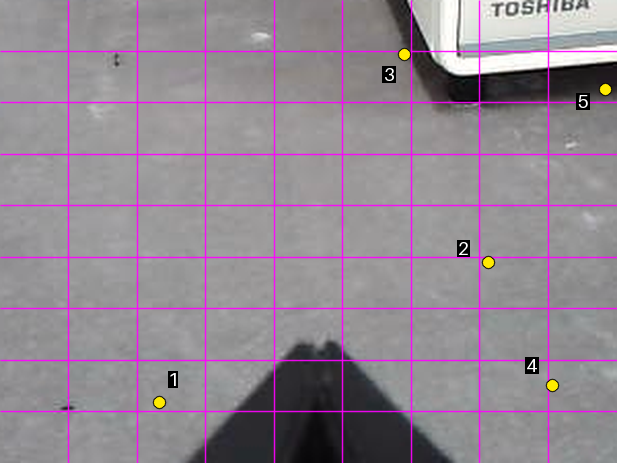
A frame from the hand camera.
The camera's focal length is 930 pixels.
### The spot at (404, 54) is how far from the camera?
about 46.4 centimeters

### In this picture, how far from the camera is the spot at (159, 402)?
about 28.5 centimeters

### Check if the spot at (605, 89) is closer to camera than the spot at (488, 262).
no

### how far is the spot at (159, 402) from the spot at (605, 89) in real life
about 25.6 centimeters

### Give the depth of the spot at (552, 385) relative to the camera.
about 28.3 centimeters

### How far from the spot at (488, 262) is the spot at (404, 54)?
about 16.8 centimeters

